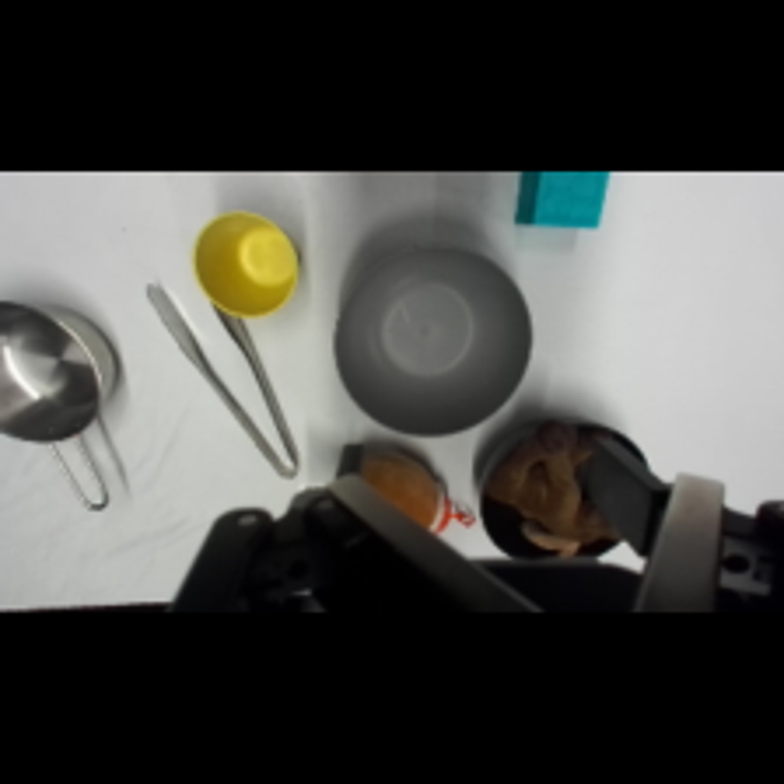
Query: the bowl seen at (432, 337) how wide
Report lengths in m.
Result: Something like 0.173 m.
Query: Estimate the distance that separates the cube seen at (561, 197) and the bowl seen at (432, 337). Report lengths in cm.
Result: Roughly 16.2 cm in a straight line.
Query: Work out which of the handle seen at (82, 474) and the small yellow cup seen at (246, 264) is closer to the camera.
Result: It's the small yellow cup.
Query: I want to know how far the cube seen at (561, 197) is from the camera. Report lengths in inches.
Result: Around 13.4 in.
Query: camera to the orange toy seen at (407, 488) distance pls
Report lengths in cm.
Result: 41.8 cm, roughly.
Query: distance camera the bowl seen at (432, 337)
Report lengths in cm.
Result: About 42.2 cm from the camera.
